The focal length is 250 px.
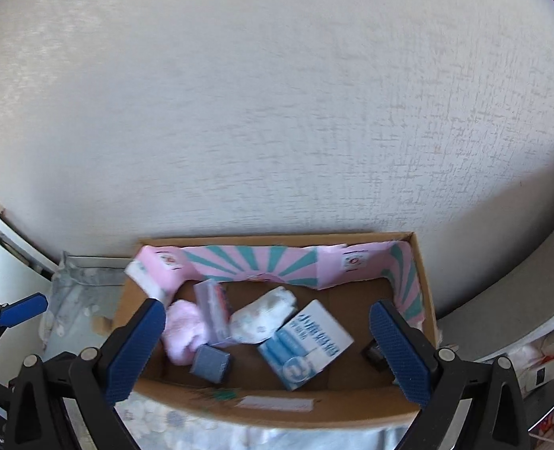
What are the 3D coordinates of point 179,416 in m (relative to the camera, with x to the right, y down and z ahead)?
(-0.127, 0.256, 0.232)

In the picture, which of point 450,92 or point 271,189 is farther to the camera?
point 271,189

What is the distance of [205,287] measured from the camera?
27.4 cm

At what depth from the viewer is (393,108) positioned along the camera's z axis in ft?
0.41

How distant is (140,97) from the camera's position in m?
0.13

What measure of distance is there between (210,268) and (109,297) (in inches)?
8.90

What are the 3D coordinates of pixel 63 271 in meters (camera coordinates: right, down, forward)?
(-0.403, 0.087, 0.325)

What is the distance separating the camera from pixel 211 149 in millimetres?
166

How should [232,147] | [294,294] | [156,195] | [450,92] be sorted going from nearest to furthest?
[450,92] < [232,147] < [156,195] < [294,294]

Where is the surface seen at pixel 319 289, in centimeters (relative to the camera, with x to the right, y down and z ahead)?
(5.1, 7.6, 28.2)

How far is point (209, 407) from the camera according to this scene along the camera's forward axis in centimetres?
16.2

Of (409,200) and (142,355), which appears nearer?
(142,355)

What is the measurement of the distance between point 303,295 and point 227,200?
149 millimetres

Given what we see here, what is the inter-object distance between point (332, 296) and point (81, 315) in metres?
0.41

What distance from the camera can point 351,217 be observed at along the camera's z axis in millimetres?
211

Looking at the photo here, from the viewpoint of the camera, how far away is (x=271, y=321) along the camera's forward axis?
9.46 inches

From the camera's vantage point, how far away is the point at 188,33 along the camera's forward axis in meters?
0.10

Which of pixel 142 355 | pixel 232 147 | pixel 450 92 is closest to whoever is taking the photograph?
pixel 142 355

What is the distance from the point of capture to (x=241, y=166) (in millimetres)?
178

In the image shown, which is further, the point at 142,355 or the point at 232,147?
the point at 232,147

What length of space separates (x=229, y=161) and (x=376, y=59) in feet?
0.40

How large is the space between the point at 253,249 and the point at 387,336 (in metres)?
0.17

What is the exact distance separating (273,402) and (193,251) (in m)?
0.18
